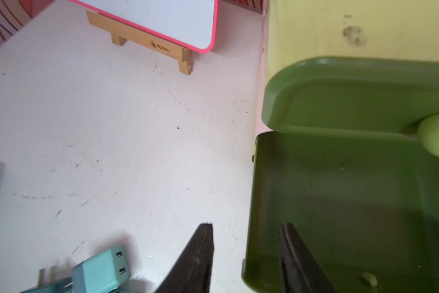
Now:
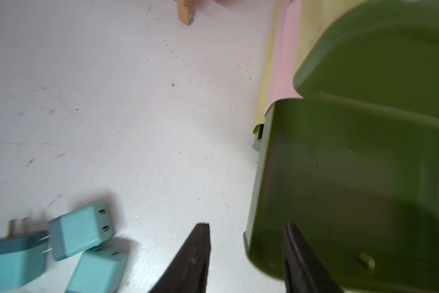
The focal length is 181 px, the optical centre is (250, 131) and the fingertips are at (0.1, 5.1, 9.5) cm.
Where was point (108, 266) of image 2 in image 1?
out of view
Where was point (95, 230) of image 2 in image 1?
[113, 273]
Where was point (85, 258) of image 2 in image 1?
out of view
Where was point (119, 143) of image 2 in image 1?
[133, 186]
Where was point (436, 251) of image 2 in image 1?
out of view
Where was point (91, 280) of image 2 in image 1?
out of view
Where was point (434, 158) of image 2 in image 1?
[428, 168]
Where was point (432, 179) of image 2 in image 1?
[430, 187]
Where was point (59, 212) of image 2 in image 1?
[82, 258]
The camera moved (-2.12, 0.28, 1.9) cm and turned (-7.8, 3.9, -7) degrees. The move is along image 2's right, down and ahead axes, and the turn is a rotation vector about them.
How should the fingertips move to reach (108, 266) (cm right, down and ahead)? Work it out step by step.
Same point in image 1: out of view, so can't triangulate
Estimated depth ≈ 18.9 cm
Right of the camera ≈ -14.9 cm
Down from the camera ≈ 13.2 cm
From the fingertips = (right, down, depth) − fingertips = (-14.9, 13.2, 18.9) − (0.1, 5.1, 9.5) = (-15.0, 8.1, 9.4) cm
Between the fingers? no
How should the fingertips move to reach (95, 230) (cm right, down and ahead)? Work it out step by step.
Same point in image 1: (113, 273)
Lens distortion: small
Without the rotation = (113, 273) rotated by (7.8, -3.9, 7) degrees = (91, 226)
Shift in x = 91 − 95 = -4 px, too small to triangulate
Estimated depth ≈ 19.5 cm
Right of the camera ≈ -16.7 cm
Down from the camera ≈ 10.0 cm
From the fingertips = (right, down, depth) − fingertips = (-16.7, 10.0, 19.5) − (0.1, 5.1, 9.5) = (-16.8, 4.9, 10.0) cm
Between the fingers? no
